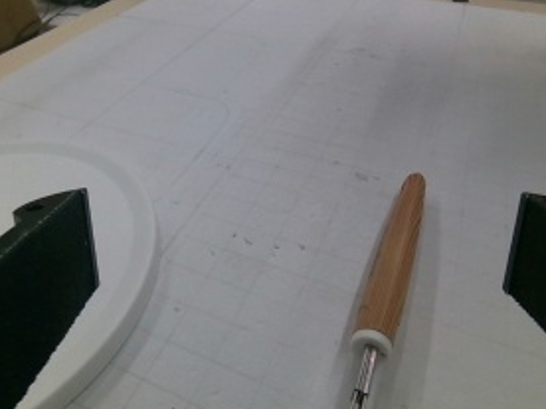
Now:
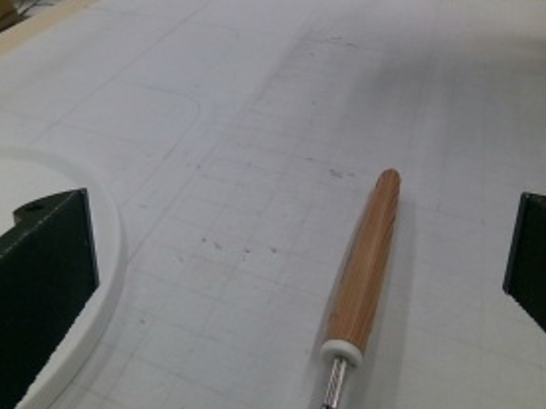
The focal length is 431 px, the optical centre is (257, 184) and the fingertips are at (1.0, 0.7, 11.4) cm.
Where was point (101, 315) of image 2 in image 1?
[137, 302]
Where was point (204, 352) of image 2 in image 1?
[237, 340]
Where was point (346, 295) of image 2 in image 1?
[375, 289]
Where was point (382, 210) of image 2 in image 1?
[408, 212]
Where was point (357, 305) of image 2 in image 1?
[386, 298]
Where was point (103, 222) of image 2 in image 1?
[140, 217]
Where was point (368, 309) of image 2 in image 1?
[397, 303]
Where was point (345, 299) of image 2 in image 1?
[374, 292]
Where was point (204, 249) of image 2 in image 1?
[235, 244]
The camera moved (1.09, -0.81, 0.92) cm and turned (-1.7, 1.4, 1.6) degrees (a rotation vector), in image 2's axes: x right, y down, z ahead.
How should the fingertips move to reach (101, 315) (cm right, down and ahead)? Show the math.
Match in image 1: (137, 302)
Lens distortion: small
Corrected for the turn = (137, 302) rotated by (1.7, -1.4, -1.6) degrees = (130, 293)
Parallax in x = 130 - 101 = 29 px
Pixels from centre = 130 - 257 = -127 px
Depth = (focal length * move right - pixels from centre * move ahead) / parallax = (431 * 1.09 - (-127) * 0.92) / 29 = (469.79 - (-116.84)) / 29 = 586.63 / 29 = 20.2 cm
Right of the camera = (x - centre x) * depth / focal length = (101 - 257) * 20.2 / 431 = -7.3 cm
Down from the camera = (y - centre y) * depth / focal length = (315 - 184) * 20.2 / 431 = 6.1 cm
Offset = (right, down, depth) - fingertips = (-7.3, 6.1, 20.2) - (1.0, 0.7, 11.4) = (-8.3, 5.4, 8.8) cm
Between the fingers? no
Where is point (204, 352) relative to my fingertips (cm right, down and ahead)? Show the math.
Match in image 1: (237, 340)
Lens distortion: small
Corrected for the turn = (237, 340) rotated by (1.7, -1.4, -1.6) degrees = (231, 327)
Parallax in x = 231 - 204 = 27 px
Pixels from centre = 231 - 257 = -26 px
Depth = (focal length * move right - pixels from centre * move ahead) / parallax = (431 * 1.09 - (-26) * 0.92) / 27 = (469.79 - (-23.92)) / 27 = 493.71 / 27 = 18.3 cm
Right of the camera = (x - centre x) * depth / focal length = (204 - 257) * 18.3 / 431 = -2.3 cm
Down from the camera = (y - centre y) * depth / focal length = (352 - 184) * 18.3 / 431 = 7.1 cm
Offset = (right, down, depth) - fingertips = (-2.3, 7.1, 18.3) - (1.0, 0.7, 11.4) = (-3.3, 6.4, 6.9) cm
Between the fingers? no
